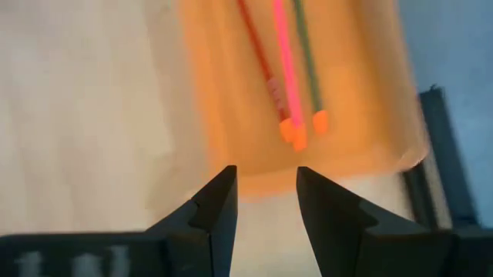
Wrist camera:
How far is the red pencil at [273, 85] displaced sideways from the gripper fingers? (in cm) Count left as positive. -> -1.9
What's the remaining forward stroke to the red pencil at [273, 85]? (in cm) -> 18.9
